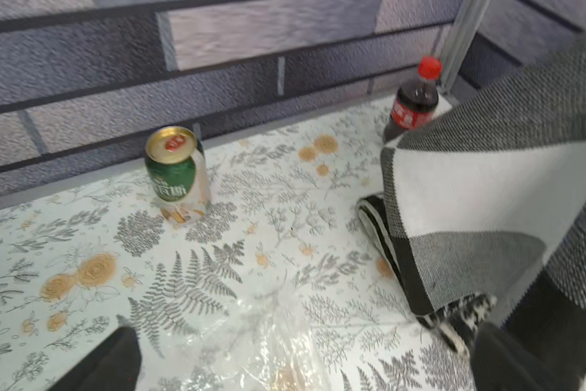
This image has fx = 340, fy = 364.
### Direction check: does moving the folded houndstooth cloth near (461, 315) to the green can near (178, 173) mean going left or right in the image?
left

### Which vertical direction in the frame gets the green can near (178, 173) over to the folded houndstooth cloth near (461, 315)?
down

